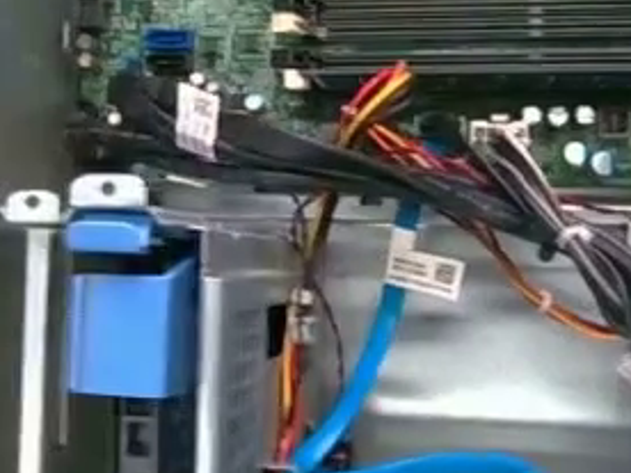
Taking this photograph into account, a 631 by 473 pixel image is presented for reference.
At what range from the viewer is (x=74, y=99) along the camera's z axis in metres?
0.343

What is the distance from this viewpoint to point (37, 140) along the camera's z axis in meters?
0.315

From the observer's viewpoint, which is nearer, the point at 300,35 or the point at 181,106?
the point at 181,106

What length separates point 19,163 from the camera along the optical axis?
0.301 m

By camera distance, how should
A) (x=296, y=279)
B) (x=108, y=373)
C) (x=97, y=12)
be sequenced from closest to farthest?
(x=108, y=373), (x=296, y=279), (x=97, y=12)

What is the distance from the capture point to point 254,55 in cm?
33.7

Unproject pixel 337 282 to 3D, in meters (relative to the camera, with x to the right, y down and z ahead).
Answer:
(0.008, 0.017, 0.345)

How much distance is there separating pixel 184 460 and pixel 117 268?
0.045 metres

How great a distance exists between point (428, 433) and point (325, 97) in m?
0.130

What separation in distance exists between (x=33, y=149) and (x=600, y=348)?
0.212m

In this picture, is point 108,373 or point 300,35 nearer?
point 108,373

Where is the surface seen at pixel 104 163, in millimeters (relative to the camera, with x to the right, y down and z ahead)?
(-79, -27, 340)

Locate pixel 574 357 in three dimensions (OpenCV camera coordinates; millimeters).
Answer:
(94, 44, 328)

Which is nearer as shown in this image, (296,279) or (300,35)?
(296,279)

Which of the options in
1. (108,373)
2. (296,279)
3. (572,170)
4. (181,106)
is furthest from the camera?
(572,170)

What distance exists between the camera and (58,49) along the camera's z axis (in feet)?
1.082

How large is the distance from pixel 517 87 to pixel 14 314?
189 mm

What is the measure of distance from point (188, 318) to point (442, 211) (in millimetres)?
100

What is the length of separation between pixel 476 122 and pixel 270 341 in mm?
102

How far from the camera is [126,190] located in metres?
0.195

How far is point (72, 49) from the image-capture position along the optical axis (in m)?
0.339

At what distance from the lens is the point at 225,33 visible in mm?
340

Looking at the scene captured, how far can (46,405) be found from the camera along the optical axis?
0.202 metres
